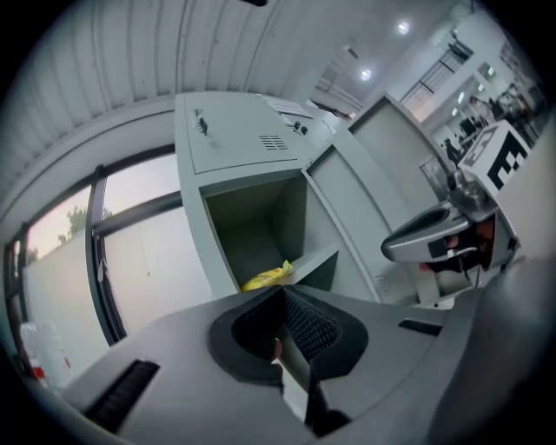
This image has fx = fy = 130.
Between point (x=308, y=175) and the packet located at (x=268, y=276), the nearer to the camera turns out to be the packet located at (x=268, y=276).
Out of point (x=314, y=120) and point (x=290, y=147), the one further from the camera is point (x=314, y=120).
From where the picture was taken, point (x=358, y=284) is about 12in away.
Point (x=279, y=141) is more remote from the camera than point (x=179, y=137) by 4in.
Taking depth into account, point (x=308, y=175) and the packet located at (x=268, y=276) are 10in apart.
Measured from the camera, point (x=349, y=169) is 10in away.
Measured in 3D, the distance from point (x=358, y=284) to point (x=179, y=137) is 22in.
